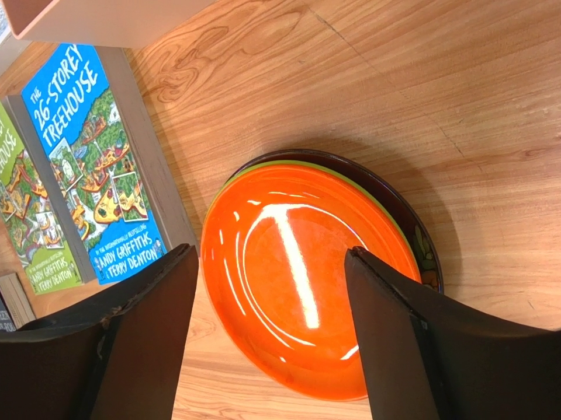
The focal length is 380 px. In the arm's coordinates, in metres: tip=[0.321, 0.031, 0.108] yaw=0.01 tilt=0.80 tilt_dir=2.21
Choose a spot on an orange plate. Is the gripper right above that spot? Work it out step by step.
Orange plate: pixel (291, 214)
Going straight down, the gripper lands at: (331, 213)
Gap right in the image ~ -0.026 m
Gap up in the image ~ -0.006 m
Image right, in the arm's axes = (cos(yaw), sin(yaw)) = (cos(0.01), sin(0.01)) = (1.000, 0.010)
Image up, in the arm's axes = (-sin(yaw), cos(yaw)) = (-0.010, 1.000)
Move = gap right * image right + gap up * image up = -0.026 * (1.000, 0.010) + (-0.006) * (-0.010, 1.000) = (-0.026, -0.006) m
Goal = tip + move = (0.321, 0.031) + (-0.026, -0.006) = (0.295, 0.025) m
Distance to move = sqrt((-0.026)**2 + (-0.006)**2) = 0.027 m
Lined up (within 0.02 m)? 0.027 >= 0.02, so no
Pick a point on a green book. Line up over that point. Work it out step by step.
Green book: pixel (16, 188)
Going straight down, the gripper lands at: (331, 213)
Gap right in the image ~ -0.361 m
Gap up in the image ~ -0.025 m (measured parallel to the ground, though from here the point appears above the landing spot)
Image right, in the arm's axes = (cos(yaw), sin(yaw)) = (cos(0.01), sin(0.01)) = (1.000, 0.010)
Image up, in the arm's axes = (-sin(yaw), cos(yaw)) = (-0.010, 1.000)
Move = gap right * image right + gap up * image up = -0.361 * (1.000, 0.010) + (-0.025) * (-0.010, 1.000) = (-0.361, -0.029) m
Goal = tip + move = (0.321, 0.031) + (-0.361, -0.029) = (-0.040, 0.002) m
Distance to move = sqrt((-0.361)**2 + (-0.029)**2) = 0.362 m
Already lined up (within 0.02 m)? 0.362 >= 0.02, so no
